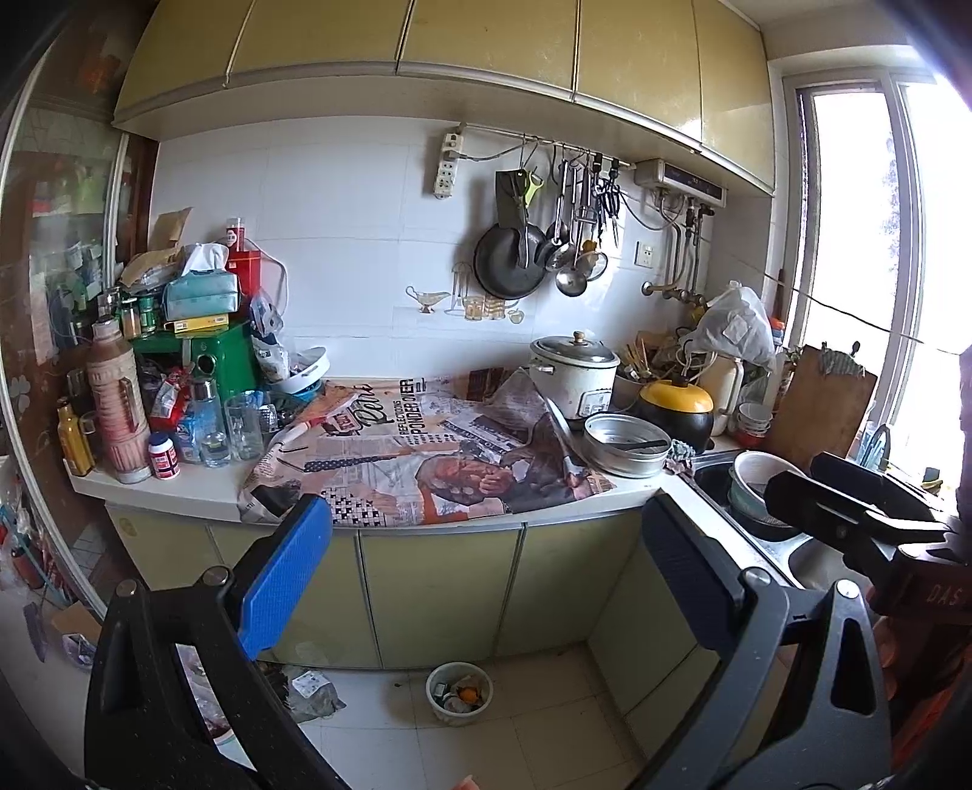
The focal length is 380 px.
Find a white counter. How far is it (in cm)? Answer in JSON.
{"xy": [183, 491], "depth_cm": 52.2}
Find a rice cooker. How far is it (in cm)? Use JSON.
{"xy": [574, 374], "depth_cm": 90.4}
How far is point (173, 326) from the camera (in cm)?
65.1
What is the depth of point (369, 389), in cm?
106.5
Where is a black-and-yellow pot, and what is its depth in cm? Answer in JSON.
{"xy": [675, 406], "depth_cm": 89.7}
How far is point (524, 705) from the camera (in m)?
0.813
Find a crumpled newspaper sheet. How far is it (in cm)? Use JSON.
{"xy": [437, 455], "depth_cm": 79.7}
